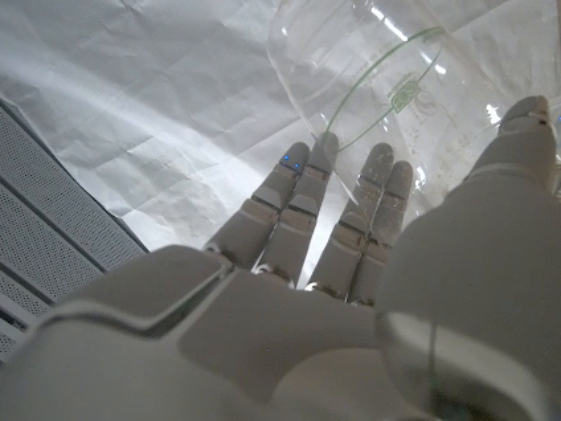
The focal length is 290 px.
**Question:** Need depth of the surface at (131,192) from the camera.
**Answer:** About 65.3 cm.

**Question:** Would you say the surface at (474,19) or the surface at (44,252) is farther from the camera?
**Answer:** The surface at (44,252).

**Question:** Estimate the distance that separates the surface at (238,107) and the surface at (74,62).
**Answer:** About 27.0 cm.

